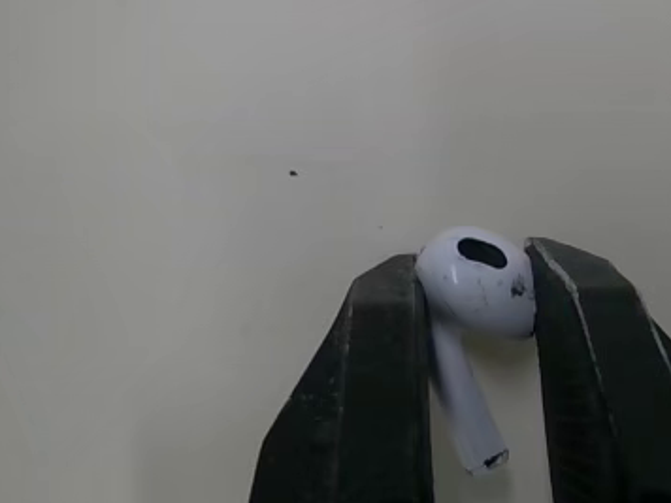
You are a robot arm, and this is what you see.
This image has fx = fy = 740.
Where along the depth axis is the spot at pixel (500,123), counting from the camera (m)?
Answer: 0.101 m.
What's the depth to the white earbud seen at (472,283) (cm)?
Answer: I'd say 8.9 cm.
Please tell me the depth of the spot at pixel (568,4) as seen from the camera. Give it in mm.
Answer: Somewhere near 101 mm.
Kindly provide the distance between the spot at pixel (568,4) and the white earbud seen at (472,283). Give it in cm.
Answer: Approximately 4.4 cm.
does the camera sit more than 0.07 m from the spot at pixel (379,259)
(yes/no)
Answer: yes
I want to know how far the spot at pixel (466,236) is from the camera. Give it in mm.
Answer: The camera is 93 mm from the spot at pixel (466,236).
